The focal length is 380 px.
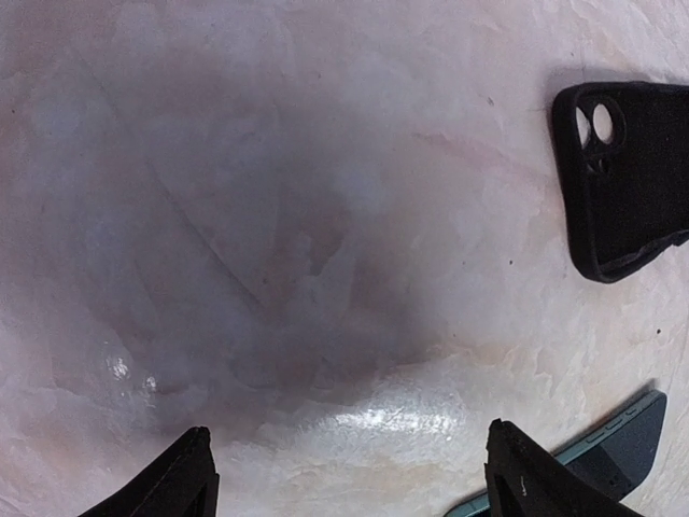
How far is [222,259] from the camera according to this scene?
0.099 metres

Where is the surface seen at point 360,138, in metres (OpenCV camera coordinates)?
(0.004, -0.034, 0.103)

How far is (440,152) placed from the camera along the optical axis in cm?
10.9

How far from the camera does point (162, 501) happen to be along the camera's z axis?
6.3 cm

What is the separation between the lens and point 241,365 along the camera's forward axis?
104 millimetres

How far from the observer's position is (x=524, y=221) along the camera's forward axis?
120mm

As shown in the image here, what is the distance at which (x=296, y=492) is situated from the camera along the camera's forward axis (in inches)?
4.47

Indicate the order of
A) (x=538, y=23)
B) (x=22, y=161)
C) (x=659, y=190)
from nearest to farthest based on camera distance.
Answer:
(x=22, y=161) < (x=538, y=23) < (x=659, y=190)

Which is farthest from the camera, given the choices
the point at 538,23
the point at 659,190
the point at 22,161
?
the point at 659,190

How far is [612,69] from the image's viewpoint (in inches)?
4.88

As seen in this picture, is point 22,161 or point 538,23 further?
point 538,23

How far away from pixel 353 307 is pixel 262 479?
66 millimetres

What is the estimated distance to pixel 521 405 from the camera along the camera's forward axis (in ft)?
0.429

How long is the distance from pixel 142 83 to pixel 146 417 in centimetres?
9.8

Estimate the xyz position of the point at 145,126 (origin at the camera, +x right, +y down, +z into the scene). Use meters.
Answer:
(-0.054, -0.036, 0.089)

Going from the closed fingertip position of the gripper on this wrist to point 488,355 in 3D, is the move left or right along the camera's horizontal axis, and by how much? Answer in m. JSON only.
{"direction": "right", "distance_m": 0.048}

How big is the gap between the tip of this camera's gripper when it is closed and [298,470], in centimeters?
3.1

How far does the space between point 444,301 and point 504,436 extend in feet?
0.153

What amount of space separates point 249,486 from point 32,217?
0.109 m

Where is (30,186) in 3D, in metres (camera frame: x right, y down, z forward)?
(-0.091, -0.021, 0.082)

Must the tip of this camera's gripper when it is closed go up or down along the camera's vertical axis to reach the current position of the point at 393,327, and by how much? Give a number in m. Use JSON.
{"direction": "up", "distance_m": 0.030}

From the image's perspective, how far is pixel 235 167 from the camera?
0.097 metres

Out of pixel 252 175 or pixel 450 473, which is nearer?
pixel 252 175

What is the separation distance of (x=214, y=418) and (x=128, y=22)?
4.77 inches

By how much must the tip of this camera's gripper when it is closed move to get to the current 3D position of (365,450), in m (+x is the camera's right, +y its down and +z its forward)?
(0.005, 0.014, 0.023)

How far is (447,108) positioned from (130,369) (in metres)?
0.123

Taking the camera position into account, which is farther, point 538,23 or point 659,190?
point 659,190
